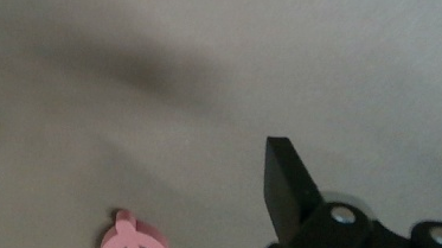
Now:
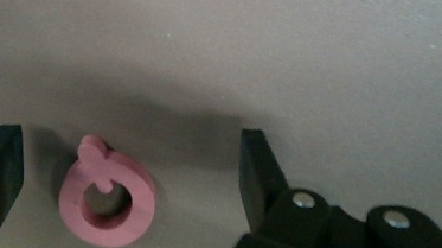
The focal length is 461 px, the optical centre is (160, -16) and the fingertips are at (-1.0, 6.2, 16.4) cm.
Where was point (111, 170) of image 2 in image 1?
[139, 237]
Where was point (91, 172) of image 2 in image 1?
[123, 238]
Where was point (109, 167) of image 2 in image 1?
[137, 235]
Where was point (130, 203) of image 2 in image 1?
out of view
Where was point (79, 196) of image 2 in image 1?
out of view
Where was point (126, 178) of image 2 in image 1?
[149, 244]
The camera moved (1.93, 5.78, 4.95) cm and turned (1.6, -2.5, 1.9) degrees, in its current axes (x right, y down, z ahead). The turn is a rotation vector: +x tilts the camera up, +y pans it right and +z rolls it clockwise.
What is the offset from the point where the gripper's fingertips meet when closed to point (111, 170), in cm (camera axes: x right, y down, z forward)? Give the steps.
Same point in image 1: (139, 237)
Lens distortion: small
Without the rotation = (139, 237) rotated by (-1.6, 2.5, -1.9) degrees = (168, 254)
Disparity in y = 254 - 170 = 84 px
Pixels from centre = 254 - (-16) = 270 px
Depth = (focal length * move down - pixels from centre * move ahead) / disparity = (461 * 5.78 - 270 * 4.95) / 84 = (2664.58 - 1336.5) / 84 = 1328.08 / 84 = 15.8 cm
Right of the camera = (x - centre x) * depth / focal length = (111 - 160) * 15.8 / 461 = -1.7 cm
Down from the camera = (y - centre y) * depth / focal length = (170 - (-16)) * 15.8 / 461 = 6.4 cm
Offset = (right, down, depth) - fingertips = (-1.7, 6.4, 15.8) - (-1.0, 6.2, 16.4) = (-0.7, 0.2, -0.6) cm
Would closing now pinch that exact spot? yes
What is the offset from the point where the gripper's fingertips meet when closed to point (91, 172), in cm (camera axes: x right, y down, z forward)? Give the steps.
Same point in image 1: (123, 238)
Lens distortion: small
Without the rotation = (123, 238) rotated by (-1.6, 2.5, -1.9) degrees = (152, 255)
Disparity in y = 255 - 172 = 83 px
Pixels from centre = 255 - (-16) = 271 px
Depth = (focal length * move down - pixels from centre * move ahead) / disparity = (461 * 5.78 - 271 * 4.95) / 83 = (2664.58 - 1341.45) / 83 = 1323.13 / 83 = 15.9 cm
Right of the camera = (x - centre x) * depth / focal length = (91 - 160) * 15.9 / 461 = -2.4 cm
Down from the camera = (y - centre y) * depth / focal length = (172 - (-16)) * 15.9 / 461 = 6.5 cm
Offset = (right, down, depth) - fingertips = (-2.4, 6.5, 15.9) - (-1.0, 6.2, 16.4) = (-1.4, 0.3, -0.5) cm
Would closing now pinch that exact spot? yes
